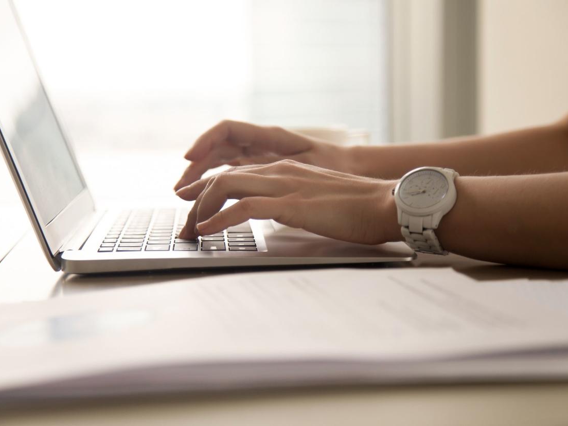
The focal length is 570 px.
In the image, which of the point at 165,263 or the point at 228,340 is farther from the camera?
the point at 165,263

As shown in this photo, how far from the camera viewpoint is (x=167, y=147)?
7.74 ft

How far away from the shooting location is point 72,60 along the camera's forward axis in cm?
218

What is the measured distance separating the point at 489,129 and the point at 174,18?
4.10 ft

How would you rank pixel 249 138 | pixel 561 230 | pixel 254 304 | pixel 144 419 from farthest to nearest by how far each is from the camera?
pixel 249 138
pixel 561 230
pixel 254 304
pixel 144 419

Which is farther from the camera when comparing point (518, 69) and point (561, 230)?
point (518, 69)

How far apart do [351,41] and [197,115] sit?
707 millimetres

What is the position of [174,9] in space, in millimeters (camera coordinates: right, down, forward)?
(-425, -792, 2221)

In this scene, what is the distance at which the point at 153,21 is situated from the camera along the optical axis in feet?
7.25

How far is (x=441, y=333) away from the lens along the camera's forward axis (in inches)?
10.5

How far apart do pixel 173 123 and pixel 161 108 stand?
8 cm

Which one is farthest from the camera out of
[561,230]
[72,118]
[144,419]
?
[72,118]

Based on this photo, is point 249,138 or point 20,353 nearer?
point 20,353

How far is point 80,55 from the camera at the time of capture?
2181 mm

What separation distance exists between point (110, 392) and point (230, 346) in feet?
0.18

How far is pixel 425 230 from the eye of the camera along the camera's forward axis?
47 centimetres

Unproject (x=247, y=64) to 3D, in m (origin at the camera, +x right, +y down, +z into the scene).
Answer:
(-0.15, -0.60, 2.30)

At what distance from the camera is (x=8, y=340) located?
26cm

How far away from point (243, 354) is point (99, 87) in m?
2.19

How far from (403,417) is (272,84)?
7.20 ft

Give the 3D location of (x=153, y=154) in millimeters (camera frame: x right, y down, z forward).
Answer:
(-541, -244, 2370)

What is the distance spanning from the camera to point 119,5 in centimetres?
219

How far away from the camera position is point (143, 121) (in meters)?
2.31
